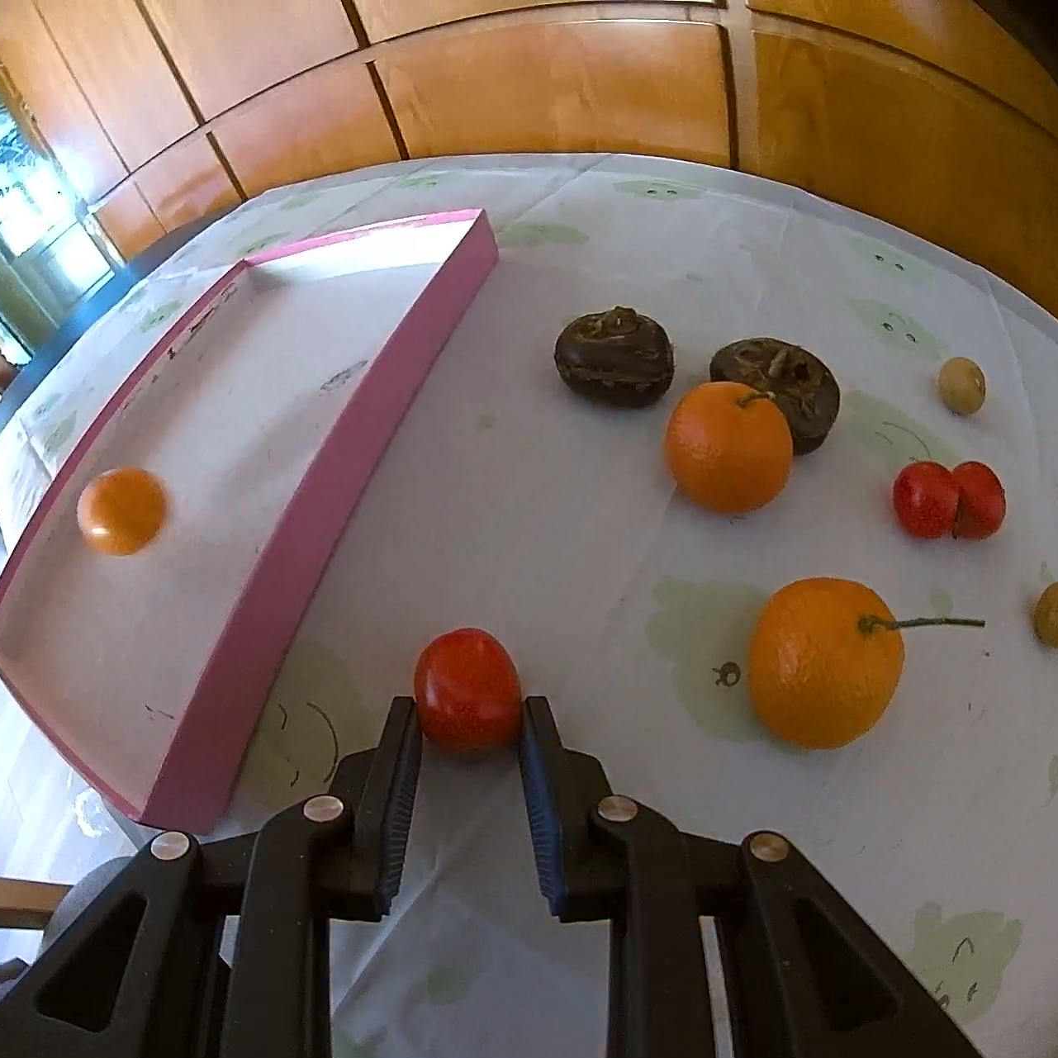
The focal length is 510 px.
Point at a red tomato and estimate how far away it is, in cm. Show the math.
Pixel: (467, 684)
Edges: (457, 629), (477, 750)
Span in pixels = √((477 - 457)² + (750 - 629)²) = 123 px
Real span ≈ 2.9 cm
Depth = focal length · real span / span in pixels = 510 · 2.9 / 123 = 12.0 cm
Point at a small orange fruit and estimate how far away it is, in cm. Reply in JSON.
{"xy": [728, 438], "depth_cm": 12.1}
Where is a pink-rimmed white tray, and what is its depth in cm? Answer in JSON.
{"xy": [265, 411], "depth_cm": 21.6}
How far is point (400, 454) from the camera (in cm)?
18.1
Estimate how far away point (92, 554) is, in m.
0.205
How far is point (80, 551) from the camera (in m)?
0.210
